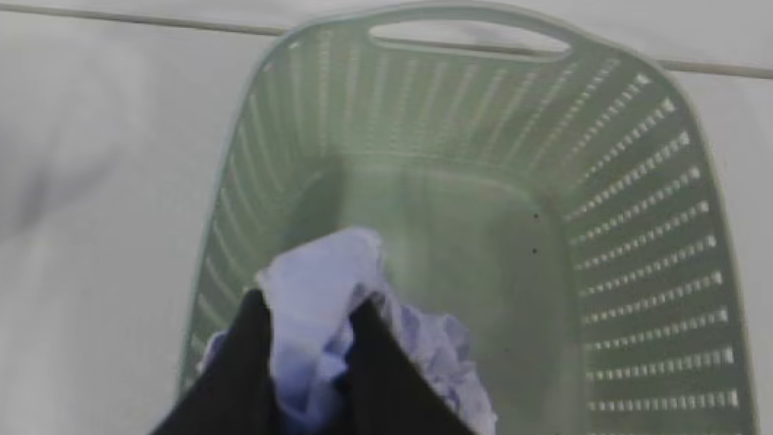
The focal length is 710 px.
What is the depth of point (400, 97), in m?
0.26
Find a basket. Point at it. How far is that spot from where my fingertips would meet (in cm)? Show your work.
Where the fingertips would meet: pixel (302, 313), depth ≈ 12.1 cm
Basket: pixel (635, 321), depth ≈ 25.3 cm
Forward = object depth − fingertip depth = 25.3 − 12.1 = 13.2 cm
Right of the fingertips ≈ 11.5 cm
Down from the fingertips ≈ 3.0 cm
Distance = √(forward² + right² + down²) = √(13.2² + 11.5² + 3.0²) = 17.8 cm
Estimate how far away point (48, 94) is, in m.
0.31
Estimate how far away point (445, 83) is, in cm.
25.5
